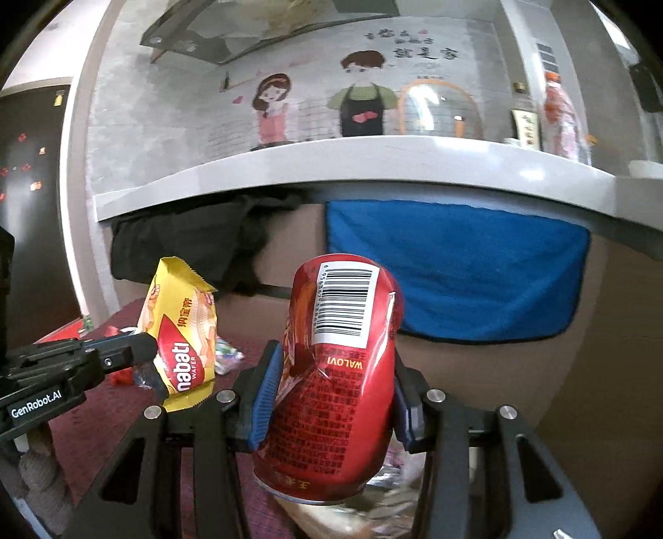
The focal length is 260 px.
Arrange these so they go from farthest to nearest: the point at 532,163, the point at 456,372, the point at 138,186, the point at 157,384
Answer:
the point at 138,186
the point at 456,372
the point at 532,163
the point at 157,384

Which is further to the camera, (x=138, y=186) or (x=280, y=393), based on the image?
(x=138, y=186)

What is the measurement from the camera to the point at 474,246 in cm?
26.2

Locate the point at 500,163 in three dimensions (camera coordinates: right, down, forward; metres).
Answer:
(0.185, -0.127, 0.209)

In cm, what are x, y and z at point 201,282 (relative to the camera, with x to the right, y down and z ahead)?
(-9.2, 0.2, 16.5)

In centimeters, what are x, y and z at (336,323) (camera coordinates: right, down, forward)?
(0.2, 1.5, 9.1)

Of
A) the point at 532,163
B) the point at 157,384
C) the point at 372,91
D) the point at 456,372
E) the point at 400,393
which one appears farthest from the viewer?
the point at 372,91

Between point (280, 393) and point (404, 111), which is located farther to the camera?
point (404, 111)

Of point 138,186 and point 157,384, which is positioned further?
point 138,186

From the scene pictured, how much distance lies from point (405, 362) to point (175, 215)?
1.660 feet

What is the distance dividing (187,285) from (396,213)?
9.38 inches

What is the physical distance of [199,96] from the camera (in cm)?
94.8

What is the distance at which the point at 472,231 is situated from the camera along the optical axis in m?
0.259

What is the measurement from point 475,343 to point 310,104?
3.146ft

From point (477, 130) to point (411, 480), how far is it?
0.895 meters

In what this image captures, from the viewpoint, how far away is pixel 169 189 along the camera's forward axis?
0.412 metres

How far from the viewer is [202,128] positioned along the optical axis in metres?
1.024

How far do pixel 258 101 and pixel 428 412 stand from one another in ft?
3.946

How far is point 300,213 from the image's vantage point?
349 millimetres

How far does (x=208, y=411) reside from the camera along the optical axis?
2.65 inches

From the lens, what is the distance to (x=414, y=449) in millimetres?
65

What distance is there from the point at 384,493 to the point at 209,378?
21.1 cm

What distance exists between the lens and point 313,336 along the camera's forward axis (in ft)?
0.302
